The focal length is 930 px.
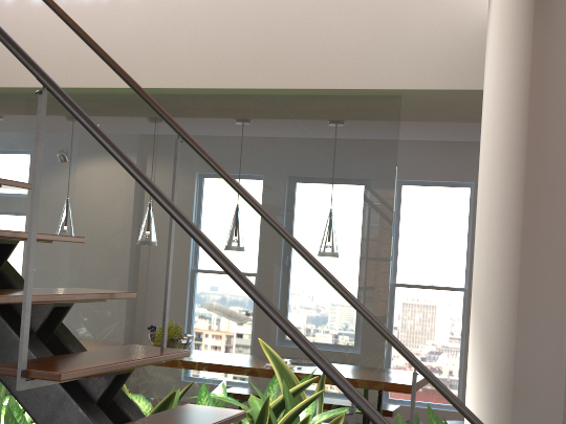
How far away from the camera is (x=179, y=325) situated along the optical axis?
4474 millimetres

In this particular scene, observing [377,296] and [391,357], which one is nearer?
[377,296]

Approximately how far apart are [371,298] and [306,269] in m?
0.33

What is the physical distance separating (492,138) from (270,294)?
153 cm

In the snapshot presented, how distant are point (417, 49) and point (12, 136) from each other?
2160 mm

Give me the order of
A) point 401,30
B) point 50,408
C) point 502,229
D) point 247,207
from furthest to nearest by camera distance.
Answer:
point 247,207 > point 401,30 > point 502,229 > point 50,408

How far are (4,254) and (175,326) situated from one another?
1.84 m

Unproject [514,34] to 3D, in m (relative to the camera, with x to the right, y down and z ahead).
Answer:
(0.78, -0.60, 3.15)

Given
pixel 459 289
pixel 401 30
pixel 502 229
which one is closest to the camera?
pixel 502 229

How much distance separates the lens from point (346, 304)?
4235 mm

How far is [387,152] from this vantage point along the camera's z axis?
423 centimetres

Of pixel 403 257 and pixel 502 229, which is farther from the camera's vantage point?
pixel 403 257

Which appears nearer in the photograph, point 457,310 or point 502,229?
point 502,229

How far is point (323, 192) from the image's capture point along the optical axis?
4.31 meters

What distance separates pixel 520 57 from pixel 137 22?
206cm

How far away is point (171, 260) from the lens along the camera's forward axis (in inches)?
116

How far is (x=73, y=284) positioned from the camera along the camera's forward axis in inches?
184

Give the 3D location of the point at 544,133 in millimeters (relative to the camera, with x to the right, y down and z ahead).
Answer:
(867, -260, 3093)

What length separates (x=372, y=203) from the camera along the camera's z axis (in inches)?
167

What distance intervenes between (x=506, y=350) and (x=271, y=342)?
149cm

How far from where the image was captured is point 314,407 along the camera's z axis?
3.75 m

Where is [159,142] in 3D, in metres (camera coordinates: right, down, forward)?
(-0.61, -0.34, 4.57)

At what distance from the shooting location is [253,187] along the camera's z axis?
4410 millimetres
